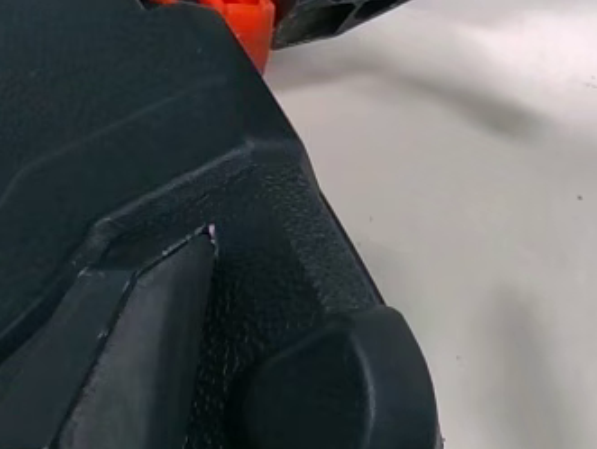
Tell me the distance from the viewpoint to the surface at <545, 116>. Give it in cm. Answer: Approximately 17.9 centimeters.
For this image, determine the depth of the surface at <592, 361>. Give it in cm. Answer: Its depth is about 14.5 centimeters.
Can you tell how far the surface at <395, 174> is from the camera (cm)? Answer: Around 17.4 centimeters.
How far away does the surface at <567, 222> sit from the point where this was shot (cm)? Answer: Roughly 16.3 centimeters from the viewpoint.
